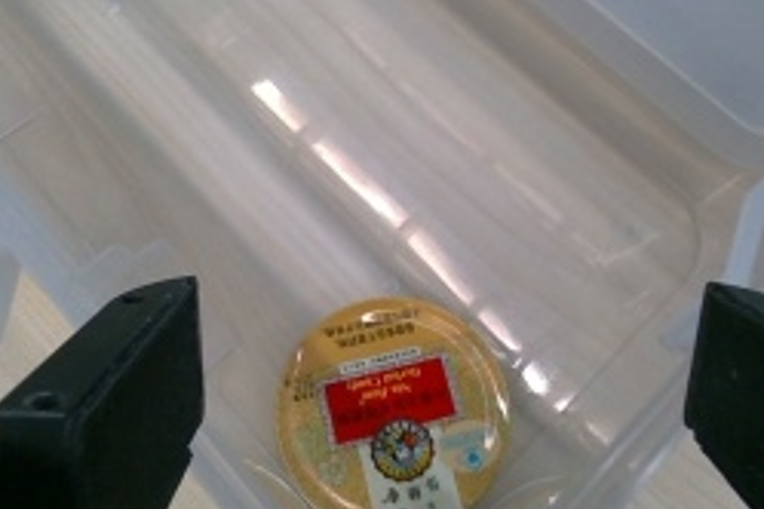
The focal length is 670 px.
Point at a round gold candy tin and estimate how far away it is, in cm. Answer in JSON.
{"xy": [391, 403], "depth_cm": 19.9}
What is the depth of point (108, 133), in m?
0.256
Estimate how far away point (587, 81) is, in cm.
27.3
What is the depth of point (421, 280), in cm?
24.1
